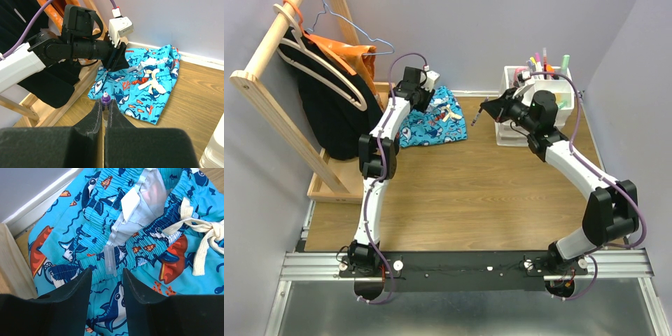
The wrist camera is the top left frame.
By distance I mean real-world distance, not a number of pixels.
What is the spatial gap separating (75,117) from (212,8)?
0.545 m

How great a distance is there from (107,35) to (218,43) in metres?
0.325

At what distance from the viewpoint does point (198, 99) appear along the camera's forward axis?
387mm

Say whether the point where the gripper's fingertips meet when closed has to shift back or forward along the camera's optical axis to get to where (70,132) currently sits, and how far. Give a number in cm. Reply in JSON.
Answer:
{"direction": "back", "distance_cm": 11.1}

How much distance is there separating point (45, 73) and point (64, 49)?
0.139 m

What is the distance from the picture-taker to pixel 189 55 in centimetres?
48.9

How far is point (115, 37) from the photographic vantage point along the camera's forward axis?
351mm

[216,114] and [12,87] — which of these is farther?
[12,87]

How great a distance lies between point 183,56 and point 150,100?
0.228 metres

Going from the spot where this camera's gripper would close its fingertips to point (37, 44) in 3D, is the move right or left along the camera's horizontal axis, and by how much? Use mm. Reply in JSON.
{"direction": "left", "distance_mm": 153}

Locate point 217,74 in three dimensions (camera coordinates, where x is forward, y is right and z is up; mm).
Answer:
(407, 312, 31)

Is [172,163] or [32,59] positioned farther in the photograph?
[32,59]

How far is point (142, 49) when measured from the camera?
23.14 inches

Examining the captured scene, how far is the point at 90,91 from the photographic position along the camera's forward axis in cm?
53.2

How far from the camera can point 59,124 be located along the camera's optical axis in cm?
54.9

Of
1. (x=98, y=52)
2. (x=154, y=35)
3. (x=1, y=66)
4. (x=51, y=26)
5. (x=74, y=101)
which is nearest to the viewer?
(x=1, y=66)

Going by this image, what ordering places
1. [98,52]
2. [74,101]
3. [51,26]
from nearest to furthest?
[98,52]
[74,101]
[51,26]

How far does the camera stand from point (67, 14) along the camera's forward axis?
1.012 ft

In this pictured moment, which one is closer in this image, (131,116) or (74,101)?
(131,116)

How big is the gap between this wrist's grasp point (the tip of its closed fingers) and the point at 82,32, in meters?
0.237

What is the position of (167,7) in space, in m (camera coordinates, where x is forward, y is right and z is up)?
(0.416, 0.166, 0.235)

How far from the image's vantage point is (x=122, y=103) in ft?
1.419

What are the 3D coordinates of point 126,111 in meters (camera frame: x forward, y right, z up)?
(0.427, 0.040, -0.084)

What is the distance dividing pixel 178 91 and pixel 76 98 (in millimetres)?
393

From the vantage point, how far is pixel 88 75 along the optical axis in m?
0.580

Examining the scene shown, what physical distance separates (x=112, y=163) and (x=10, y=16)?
540mm

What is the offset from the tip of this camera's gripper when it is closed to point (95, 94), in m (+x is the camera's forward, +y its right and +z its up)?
(0.365, -0.059, -0.018)
